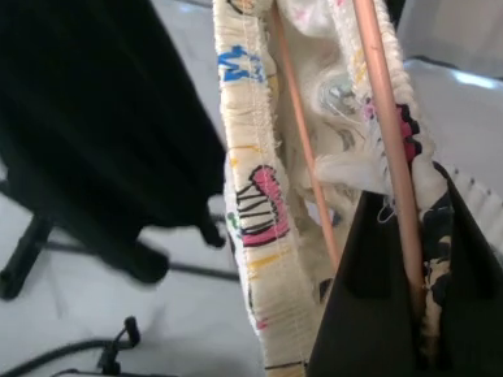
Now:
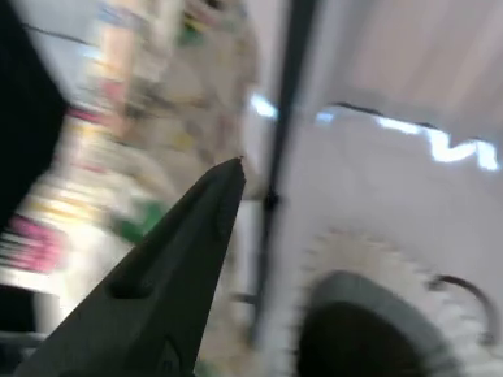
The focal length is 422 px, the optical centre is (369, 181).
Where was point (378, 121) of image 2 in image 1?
[456, 76]
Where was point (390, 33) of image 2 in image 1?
out of view
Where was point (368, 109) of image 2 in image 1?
[445, 63]
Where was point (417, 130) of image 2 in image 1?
[495, 85]
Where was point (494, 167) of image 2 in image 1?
out of view
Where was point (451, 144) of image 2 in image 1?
out of view
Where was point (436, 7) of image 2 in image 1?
out of view
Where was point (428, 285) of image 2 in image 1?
out of view
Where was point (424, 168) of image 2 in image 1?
[501, 124]
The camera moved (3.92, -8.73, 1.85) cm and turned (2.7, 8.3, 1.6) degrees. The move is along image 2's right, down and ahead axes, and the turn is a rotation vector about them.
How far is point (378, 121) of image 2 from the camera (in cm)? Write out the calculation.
In image 1: (456, 76)
Lens distortion: small
With the camera's turn undone = (456, 76) rotated by (-2.7, -8.3, -1.6) degrees = (391, 97)
Parallax in y = 97 - 121 = -24 px
Pixels from centre = 97 - 181 = -84 px
Depth = (focal length * move down - pixels from centre * move ahead) / parallax = (422 * (-8.73) - (-84) * 1.85) / (-24) = (-3684.06 - (-155.4)) / (-24) = -3528.66 / (-24) = 147.0 cm
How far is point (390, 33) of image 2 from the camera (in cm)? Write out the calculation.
In image 1: out of view, so can't triangulate
Estimated depth: about 113.5 cm
